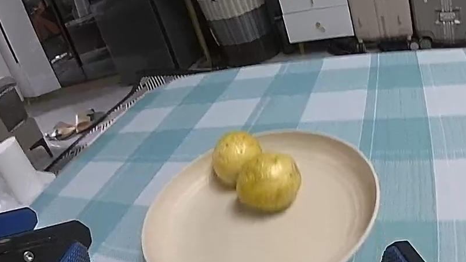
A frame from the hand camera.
For my lab report, what is the width of the large yellow-green fruit at (x=268, y=184), in centimetres?
Answer:
5 cm
